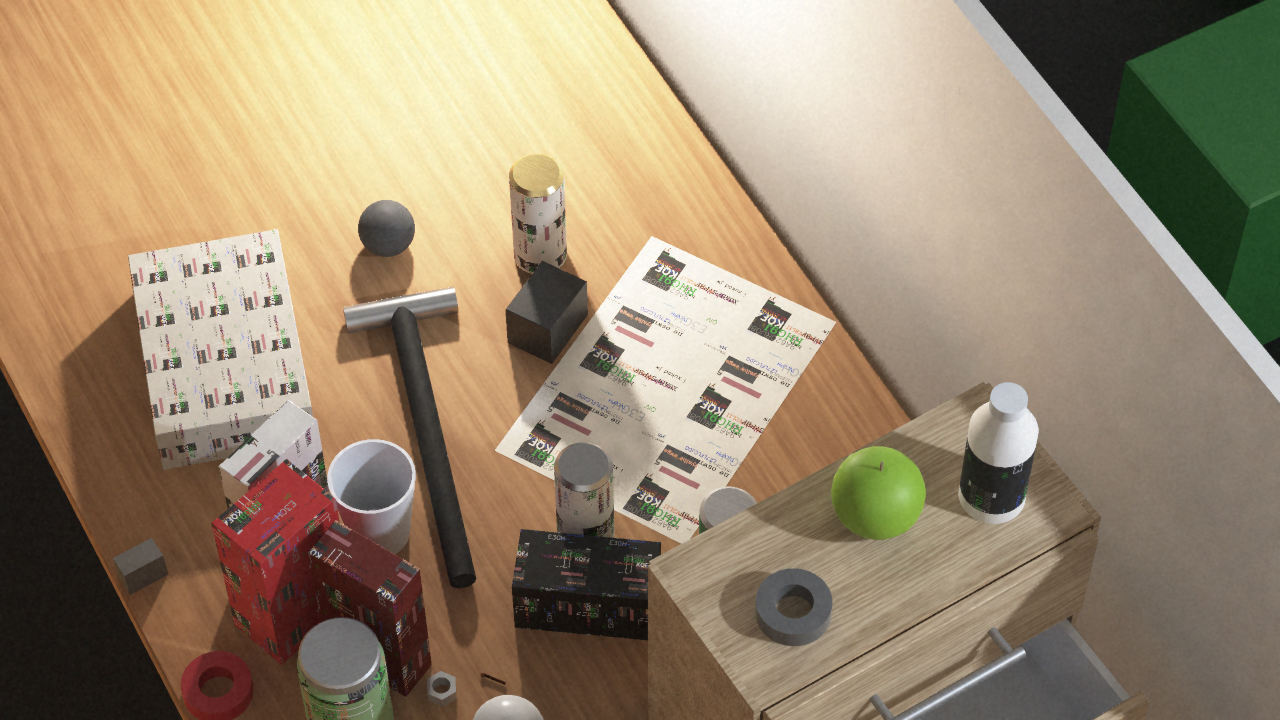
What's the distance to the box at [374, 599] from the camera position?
approx. 8.4ft
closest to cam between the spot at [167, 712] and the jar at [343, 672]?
the jar at [343, 672]
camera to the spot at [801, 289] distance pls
approx. 9.6ft
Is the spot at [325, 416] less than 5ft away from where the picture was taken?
nope
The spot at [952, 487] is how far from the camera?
approx. 8.2ft
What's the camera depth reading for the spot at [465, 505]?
approx. 9.2ft
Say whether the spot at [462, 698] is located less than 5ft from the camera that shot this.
nope
